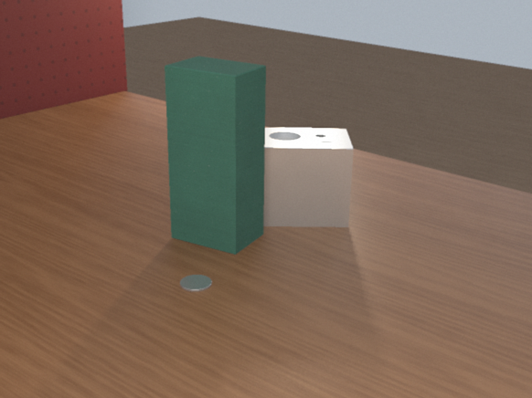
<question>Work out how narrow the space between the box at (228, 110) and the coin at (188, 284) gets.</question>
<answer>approx. 5 centimetres</answer>
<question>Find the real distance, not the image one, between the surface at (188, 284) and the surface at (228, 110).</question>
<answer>approx. 14 centimetres</answer>
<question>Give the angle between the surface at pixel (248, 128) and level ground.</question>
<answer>approx. 90°</answer>
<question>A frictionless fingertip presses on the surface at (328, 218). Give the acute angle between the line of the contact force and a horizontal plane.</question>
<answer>approx. 0°</answer>
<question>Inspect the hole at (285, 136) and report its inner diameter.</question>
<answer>approx. 3 centimetres</answer>
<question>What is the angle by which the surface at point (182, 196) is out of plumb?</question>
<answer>approx. 0°</answer>
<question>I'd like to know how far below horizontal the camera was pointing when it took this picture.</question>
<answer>approx. 22°</answer>
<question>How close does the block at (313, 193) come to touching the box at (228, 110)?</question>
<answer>approx. 1 centimetre</answer>
